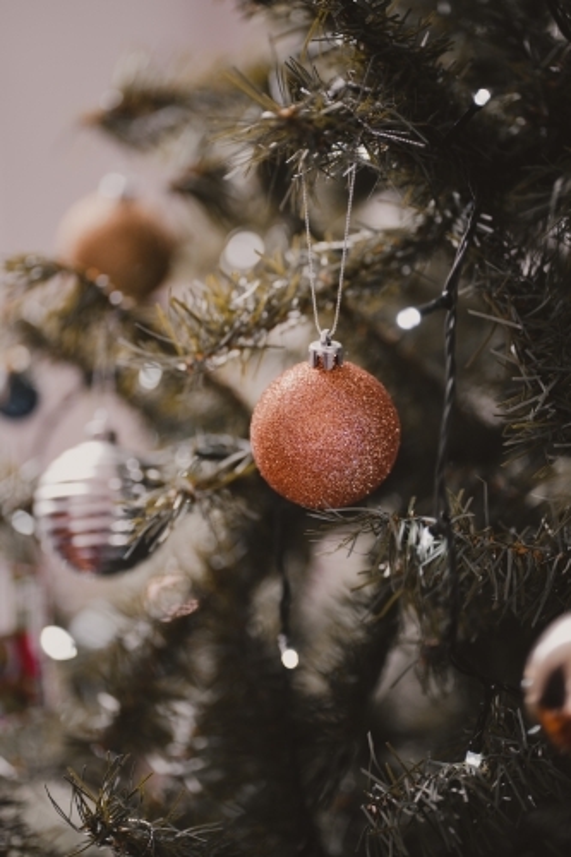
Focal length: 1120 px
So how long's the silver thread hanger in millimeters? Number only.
78
